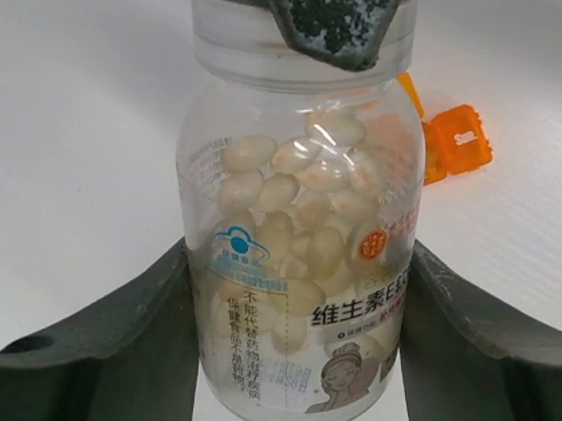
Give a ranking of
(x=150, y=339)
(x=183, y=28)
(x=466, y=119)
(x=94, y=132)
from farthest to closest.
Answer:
1. (x=94, y=132)
2. (x=183, y=28)
3. (x=466, y=119)
4. (x=150, y=339)

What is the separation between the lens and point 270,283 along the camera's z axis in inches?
3.97

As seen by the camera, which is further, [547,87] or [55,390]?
[547,87]

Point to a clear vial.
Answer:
(301, 212)

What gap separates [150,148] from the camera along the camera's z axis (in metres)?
0.417

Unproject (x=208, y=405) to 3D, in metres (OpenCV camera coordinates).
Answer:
(-0.054, 0.147, 0.406)

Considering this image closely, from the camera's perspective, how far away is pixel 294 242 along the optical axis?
96 millimetres

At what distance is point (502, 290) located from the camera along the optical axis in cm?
33.2

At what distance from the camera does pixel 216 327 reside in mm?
116

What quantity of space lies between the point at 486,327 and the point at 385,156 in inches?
1.36

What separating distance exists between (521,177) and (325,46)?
0.291m

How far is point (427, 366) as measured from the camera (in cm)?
10.1

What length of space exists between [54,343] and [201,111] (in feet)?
0.151

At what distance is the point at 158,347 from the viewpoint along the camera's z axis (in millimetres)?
101

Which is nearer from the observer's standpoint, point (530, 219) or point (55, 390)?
point (55, 390)

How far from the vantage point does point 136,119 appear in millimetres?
421

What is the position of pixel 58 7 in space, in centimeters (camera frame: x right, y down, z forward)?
(-18.8, -17.2, 44.4)

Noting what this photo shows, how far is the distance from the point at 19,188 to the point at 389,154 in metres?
0.440
